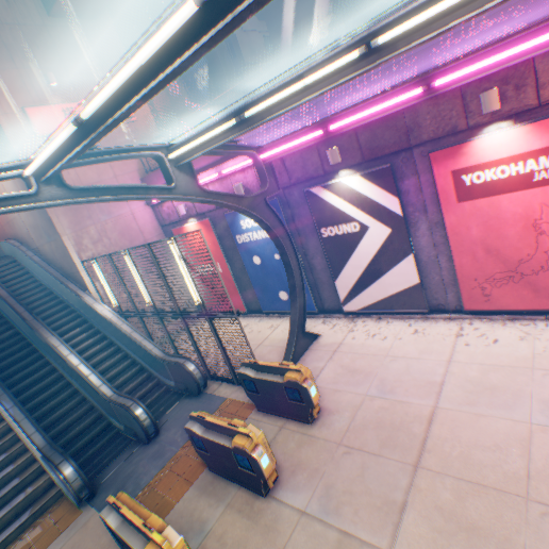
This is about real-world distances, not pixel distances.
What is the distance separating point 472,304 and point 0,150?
16669 millimetres

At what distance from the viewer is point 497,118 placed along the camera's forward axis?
24.5 feet

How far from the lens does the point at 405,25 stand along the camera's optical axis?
13.4 feet

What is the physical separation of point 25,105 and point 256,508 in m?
14.6

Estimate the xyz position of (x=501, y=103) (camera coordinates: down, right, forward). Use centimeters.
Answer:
(-352, 464, 733)

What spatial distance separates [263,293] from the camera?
13.6 m

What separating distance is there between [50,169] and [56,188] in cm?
48

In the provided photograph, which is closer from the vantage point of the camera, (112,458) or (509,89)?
(509,89)

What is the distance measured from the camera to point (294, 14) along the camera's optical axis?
27612 mm

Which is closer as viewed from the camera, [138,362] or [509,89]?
[509,89]

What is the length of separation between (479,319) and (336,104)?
683cm

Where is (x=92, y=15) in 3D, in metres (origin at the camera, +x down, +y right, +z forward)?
(-10.77, -7.60, 13.36)

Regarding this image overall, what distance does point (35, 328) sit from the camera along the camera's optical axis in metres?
10.9

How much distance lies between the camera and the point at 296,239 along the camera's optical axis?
1176 centimetres

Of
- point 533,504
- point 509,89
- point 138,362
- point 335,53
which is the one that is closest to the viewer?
point 335,53

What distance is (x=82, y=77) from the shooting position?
13262 mm

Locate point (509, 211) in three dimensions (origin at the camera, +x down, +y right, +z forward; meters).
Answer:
(-1.42, 5.21, 8.05)

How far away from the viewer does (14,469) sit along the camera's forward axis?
8.42 m

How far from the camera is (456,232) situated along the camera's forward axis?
28.9ft

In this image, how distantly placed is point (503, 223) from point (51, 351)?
13.4 meters

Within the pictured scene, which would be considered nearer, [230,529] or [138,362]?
[230,529]

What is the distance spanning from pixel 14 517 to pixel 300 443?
7122 mm

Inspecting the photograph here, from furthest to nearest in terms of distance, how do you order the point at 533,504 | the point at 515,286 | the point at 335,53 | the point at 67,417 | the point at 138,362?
the point at 138,362 > the point at 67,417 > the point at 515,286 > the point at 533,504 > the point at 335,53
